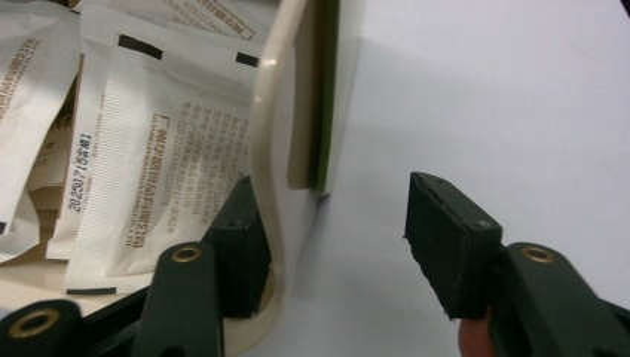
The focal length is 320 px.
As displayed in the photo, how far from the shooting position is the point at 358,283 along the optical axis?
132 mm

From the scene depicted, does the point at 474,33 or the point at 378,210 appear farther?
the point at 474,33

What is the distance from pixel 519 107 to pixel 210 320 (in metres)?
0.193

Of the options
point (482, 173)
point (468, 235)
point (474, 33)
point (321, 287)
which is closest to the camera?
point (468, 235)

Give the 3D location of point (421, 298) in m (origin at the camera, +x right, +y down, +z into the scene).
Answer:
(0.043, 0.048, 0.129)

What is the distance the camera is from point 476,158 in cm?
16.2

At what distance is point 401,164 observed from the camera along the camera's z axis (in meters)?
0.161

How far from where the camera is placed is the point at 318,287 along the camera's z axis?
132 mm

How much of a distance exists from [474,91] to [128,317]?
0.194 meters

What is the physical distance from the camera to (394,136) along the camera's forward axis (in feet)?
0.559

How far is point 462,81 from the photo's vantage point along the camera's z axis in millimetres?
190

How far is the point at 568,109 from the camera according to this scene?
0.583 feet

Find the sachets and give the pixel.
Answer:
[149,149]

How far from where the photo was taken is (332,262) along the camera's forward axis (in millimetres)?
137

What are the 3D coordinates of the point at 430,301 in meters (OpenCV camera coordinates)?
(0.046, 0.049, 0.128)

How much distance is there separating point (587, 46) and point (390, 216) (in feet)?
0.592

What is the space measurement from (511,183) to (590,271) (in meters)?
0.046

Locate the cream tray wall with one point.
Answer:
(272,149)

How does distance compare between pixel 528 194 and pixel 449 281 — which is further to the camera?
pixel 528 194
